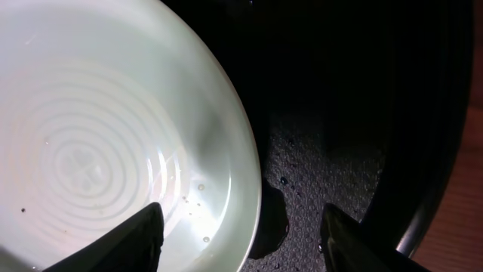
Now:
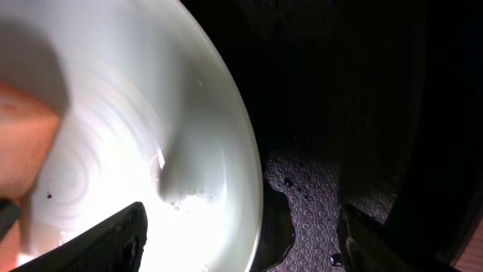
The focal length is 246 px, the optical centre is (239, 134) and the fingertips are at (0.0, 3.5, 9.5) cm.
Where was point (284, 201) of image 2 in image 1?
[280, 197]
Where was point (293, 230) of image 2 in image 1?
[288, 221]
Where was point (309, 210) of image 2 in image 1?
[300, 204]
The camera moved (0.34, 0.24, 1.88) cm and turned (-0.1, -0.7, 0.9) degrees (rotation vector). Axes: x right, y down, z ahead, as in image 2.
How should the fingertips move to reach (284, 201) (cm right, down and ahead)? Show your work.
Match in image 1: (280, 197)
Lens distortion: small
With the camera's turn undone = (280, 197) rotated by (0.1, 0.7, -0.9) degrees = (284, 196)
Parallax in y = 196 - 201 = -5 px, too small to triangulate
Depth by eye ≈ 10.2 cm
Right of the camera = (x - centre x) · depth / focal length = (284 - 239) · 10.2 / 246 = 1.9 cm
Down from the camera = (y - centre y) · depth / focal length = (201 - 134) · 10.2 / 246 = 2.8 cm
From the fingertips = (right, down, depth) - fingertips = (1.9, 2.8, 10.2) - (0.0, 3.5, 9.5) = (1.9, -0.7, 0.7) cm
Between the fingers? maybe
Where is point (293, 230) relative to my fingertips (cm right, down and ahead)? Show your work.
Match in image 1: (288, 221)
Lens distortion: small
With the camera's turn undone = (288, 221) rotated by (0.1, 0.7, -0.9) degrees = (292, 220)
Parallax in y = 220 - 230 = -10 px
Pixels from centre = 220 - 134 = 86 px
Depth = (focal length · move down - pixels from centre · move ahead) / parallax = (246 · 0.24 - 86 · 1.88) / (-10) = (59.04 - 161.68) / (-10) = -102.64 / (-10) = 10.3 cm
Right of the camera = (x - centre x) · depth / focal length = (293 - 239) · 10.3 / 246 = 2.3 cm
Down from the camera = (y - centre y) · depth / focal length = (230 - 134) · 10.3 / 246 = 4.0 cm
From the fingertips = (right, down, depth) - fingertips = (2.3, 4.0, 10.3) - (0.0, 3.5, 9.5) = (2.3, 0.5, 0.8) cm
Between the fingers? maybe
